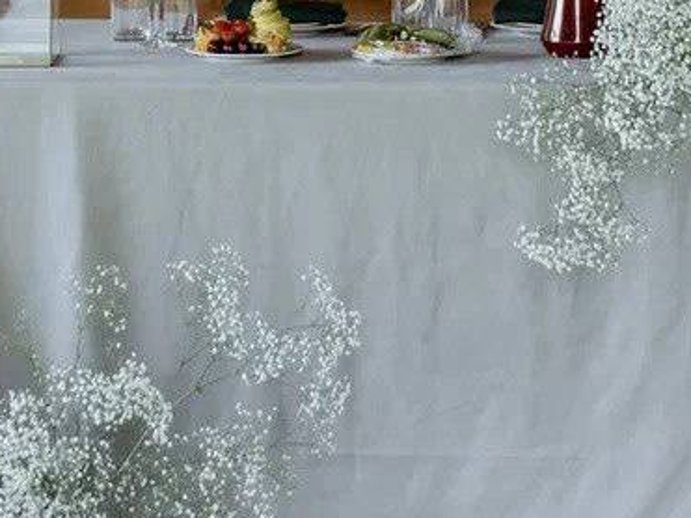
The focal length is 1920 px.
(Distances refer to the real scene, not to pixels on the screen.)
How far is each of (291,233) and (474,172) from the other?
26cm

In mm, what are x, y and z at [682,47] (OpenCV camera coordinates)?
(431, -270, 2433)

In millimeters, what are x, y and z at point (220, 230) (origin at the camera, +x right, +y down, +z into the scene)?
(-165, -38, 2556)

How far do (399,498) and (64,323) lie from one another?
51cm

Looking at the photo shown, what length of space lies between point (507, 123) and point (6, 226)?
2.22ft

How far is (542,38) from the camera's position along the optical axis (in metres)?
2.72

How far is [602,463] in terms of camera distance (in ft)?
8.48

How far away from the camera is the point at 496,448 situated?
2.59m

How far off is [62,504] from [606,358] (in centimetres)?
74

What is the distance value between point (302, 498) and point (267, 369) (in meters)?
0.21

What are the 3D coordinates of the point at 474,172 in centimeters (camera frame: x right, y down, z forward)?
(17, -11, 253)

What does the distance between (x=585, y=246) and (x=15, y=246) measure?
0.76m

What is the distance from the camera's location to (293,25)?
297 centimetres

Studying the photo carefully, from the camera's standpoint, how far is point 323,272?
8.39ft

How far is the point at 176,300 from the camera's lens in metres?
2.57

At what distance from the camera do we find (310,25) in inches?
117

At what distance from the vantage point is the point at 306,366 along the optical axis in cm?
256

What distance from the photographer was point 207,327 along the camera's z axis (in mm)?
2565
